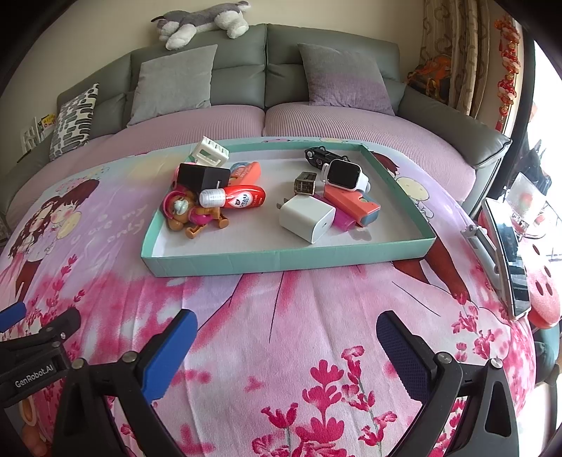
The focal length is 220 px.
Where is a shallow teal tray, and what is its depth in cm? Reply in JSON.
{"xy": [288, 258], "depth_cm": 17.9}
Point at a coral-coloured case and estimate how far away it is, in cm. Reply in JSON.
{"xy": [351, 203], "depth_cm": 22.9}
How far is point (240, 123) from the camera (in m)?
0.554
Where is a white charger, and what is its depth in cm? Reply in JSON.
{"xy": [305, 217], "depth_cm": 20.0}
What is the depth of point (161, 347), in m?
0.071
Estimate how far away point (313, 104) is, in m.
0.726
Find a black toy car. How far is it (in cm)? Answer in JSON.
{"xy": [321, 155], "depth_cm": 30.1}
